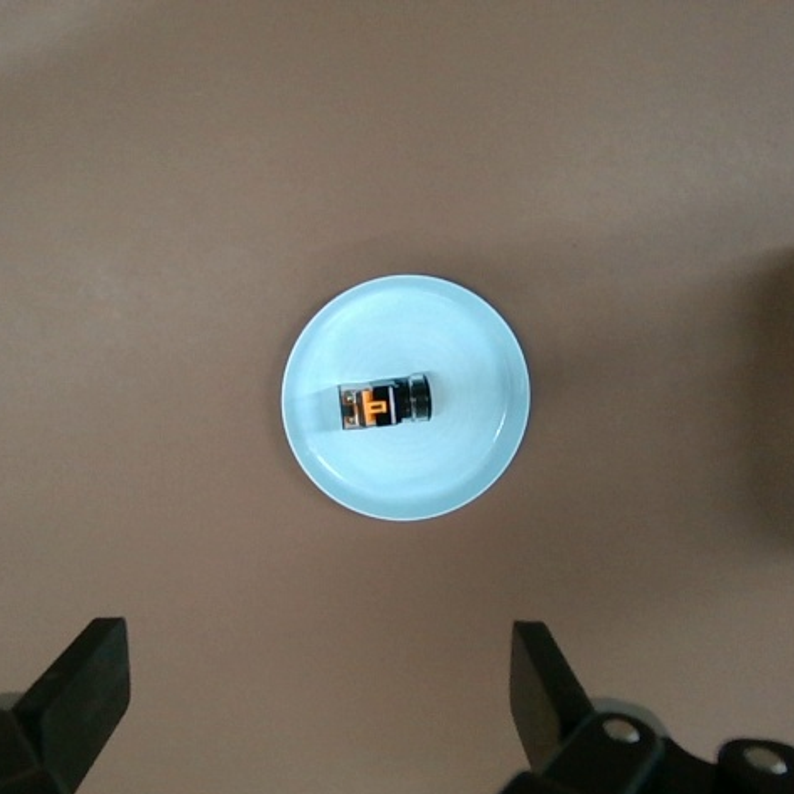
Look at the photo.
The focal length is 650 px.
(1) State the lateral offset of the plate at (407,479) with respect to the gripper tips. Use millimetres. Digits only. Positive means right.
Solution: +46
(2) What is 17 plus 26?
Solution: It's 43
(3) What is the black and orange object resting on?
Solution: The black and orange object is on a round, pale blue plate.
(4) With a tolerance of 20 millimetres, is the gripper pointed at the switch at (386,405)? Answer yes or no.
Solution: No.
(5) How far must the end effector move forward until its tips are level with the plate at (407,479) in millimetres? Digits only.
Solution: 345
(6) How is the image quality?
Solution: The image is slightly soft and grainy, but the main objects are clear.
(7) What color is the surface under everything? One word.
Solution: Brown
